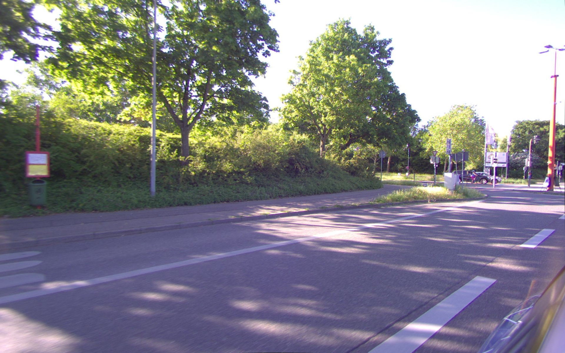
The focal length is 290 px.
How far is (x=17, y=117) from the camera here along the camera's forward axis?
32.1 feet

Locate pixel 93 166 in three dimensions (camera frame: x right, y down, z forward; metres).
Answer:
(-6.70, -0.23, 10.55)

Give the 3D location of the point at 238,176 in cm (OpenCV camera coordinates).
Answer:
(-201, 14, 1463)

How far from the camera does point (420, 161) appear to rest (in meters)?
76.8

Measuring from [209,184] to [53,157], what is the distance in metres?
5.50

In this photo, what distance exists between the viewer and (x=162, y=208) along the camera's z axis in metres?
10.3

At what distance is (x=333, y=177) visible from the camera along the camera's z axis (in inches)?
733

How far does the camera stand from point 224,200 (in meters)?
12.4

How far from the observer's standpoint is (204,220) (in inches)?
336

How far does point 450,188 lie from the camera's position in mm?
17451

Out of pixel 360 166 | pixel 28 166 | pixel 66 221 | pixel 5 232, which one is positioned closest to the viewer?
pixel 5 232

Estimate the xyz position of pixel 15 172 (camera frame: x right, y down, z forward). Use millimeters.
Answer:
(-8531, -12, 9465)

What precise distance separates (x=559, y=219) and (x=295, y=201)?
9.12 metres

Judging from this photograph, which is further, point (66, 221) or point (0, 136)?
point (0, 136)

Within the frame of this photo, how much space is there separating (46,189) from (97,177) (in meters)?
1.52

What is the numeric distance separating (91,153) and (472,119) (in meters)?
64.3

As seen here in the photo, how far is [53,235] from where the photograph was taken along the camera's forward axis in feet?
21.1

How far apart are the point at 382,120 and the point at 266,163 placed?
12.4 metres

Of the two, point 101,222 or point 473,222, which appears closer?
point 101,222

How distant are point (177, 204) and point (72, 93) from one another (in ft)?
20.8

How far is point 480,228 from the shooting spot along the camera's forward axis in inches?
317

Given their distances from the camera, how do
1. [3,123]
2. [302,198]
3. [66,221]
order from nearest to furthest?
[66,221], [3,123], [302,198]
